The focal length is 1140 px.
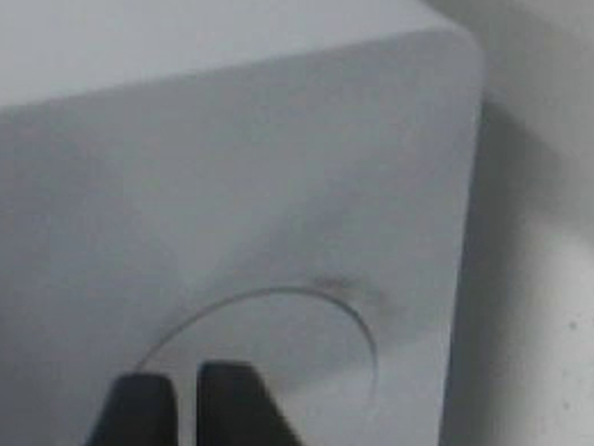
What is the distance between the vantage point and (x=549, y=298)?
150mm

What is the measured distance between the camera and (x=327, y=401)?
0.447 feet

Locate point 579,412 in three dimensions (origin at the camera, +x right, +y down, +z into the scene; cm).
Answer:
(3.4, 2.3, 14.8)

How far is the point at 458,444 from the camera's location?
17.3 centimetres

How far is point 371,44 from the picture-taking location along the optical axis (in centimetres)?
12.5

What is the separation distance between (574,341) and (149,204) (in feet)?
0.200

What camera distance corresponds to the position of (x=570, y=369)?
148 millimetres

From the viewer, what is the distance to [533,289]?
0.152 m

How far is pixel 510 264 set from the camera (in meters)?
0.156

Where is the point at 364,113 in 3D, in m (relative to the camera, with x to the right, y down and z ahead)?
(0.007, -0.011, 0.120)

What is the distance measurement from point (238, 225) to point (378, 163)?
0.054ft

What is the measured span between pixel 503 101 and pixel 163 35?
5.0cm

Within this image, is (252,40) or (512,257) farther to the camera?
(512,257)

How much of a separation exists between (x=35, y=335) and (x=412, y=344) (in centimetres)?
4.7

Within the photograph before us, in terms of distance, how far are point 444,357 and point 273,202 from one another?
35 mm

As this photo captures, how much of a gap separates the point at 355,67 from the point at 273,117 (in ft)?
0.041

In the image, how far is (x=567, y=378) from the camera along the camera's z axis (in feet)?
0.488

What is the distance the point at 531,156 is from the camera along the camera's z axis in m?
0.149

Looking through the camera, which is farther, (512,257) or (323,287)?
(512,257)

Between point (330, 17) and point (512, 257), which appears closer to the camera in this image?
point (330, 17)

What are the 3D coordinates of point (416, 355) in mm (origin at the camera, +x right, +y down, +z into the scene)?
(14, 16, 139)
